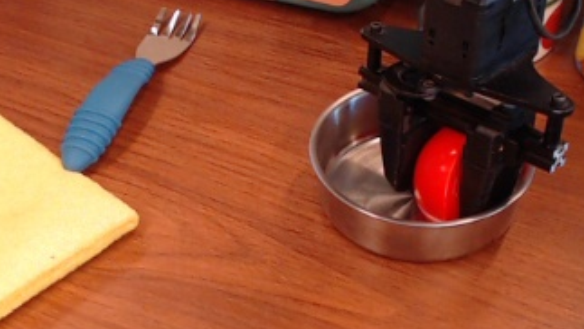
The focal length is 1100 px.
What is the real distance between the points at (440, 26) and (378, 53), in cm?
5.0
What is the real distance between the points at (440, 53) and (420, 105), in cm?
3.4
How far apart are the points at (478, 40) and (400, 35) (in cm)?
5.1
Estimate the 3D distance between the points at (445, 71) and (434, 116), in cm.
2.9
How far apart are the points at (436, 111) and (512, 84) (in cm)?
3.9
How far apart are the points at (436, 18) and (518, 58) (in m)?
0.043
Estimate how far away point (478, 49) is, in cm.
42.6
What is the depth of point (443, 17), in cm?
43.0
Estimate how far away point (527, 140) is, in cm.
43.7
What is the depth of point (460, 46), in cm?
43.0
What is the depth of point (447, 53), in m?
0.437
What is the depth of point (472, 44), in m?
0.425
